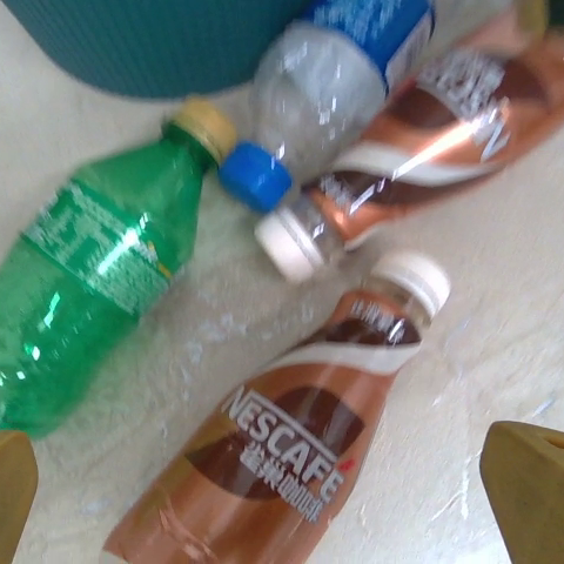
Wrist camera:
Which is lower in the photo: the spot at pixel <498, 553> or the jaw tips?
The spot at pixel <498, 553>
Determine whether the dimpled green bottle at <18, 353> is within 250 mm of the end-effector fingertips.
Yep
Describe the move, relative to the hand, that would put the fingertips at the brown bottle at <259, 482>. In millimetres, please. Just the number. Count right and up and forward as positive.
[2, -47, 30]
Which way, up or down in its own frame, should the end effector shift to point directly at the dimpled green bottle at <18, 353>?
down
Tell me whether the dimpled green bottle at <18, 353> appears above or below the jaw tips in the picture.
Above
